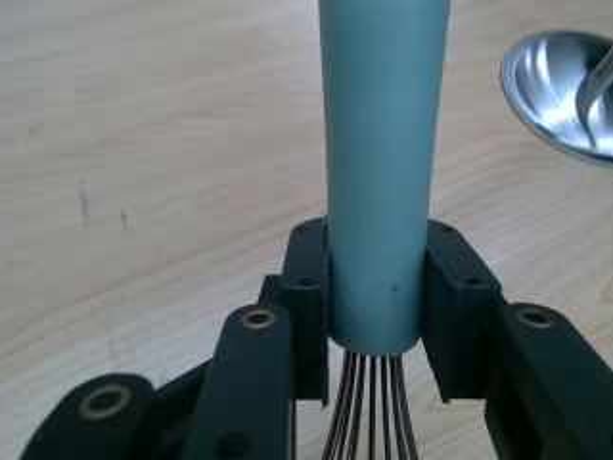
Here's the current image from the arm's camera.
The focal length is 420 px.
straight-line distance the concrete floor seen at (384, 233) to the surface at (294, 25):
not in frame
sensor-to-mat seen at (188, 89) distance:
no mat in view
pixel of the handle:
(384, 163)
